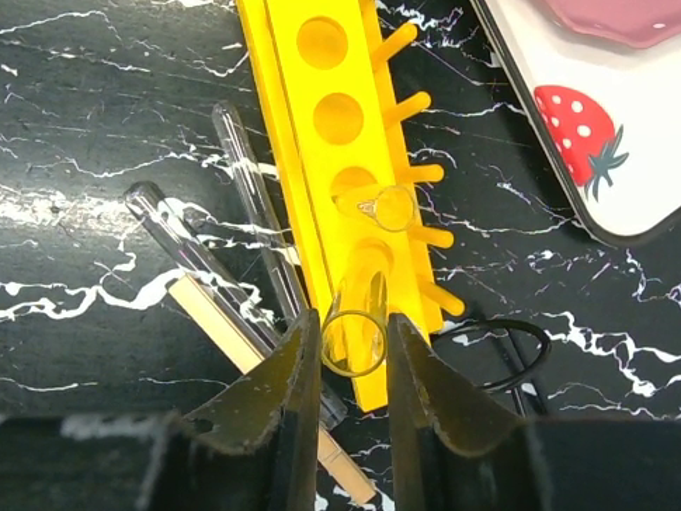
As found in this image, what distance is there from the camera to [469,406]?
0.271ft

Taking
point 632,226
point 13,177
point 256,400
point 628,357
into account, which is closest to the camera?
point 256,400

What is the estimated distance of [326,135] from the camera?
0.238 meters

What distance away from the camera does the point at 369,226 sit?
0.778ft

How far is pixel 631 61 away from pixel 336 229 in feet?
0.856

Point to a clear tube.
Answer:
(367, 291)

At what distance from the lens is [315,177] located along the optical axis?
232 mm

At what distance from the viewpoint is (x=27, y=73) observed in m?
0.289

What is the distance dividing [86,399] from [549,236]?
0.302 m

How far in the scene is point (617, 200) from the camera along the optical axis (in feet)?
1.194

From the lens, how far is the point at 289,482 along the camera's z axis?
0.088 metres

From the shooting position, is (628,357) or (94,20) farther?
(628,357)

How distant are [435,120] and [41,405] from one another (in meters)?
0.281

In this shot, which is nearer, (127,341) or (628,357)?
(127,341)

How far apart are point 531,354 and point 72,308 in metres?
0.287

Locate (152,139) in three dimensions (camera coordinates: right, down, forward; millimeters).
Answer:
(-103, -64, 305)

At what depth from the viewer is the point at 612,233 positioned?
0.356m

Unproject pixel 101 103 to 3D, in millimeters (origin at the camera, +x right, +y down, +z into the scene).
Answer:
(-128, -82, 298)
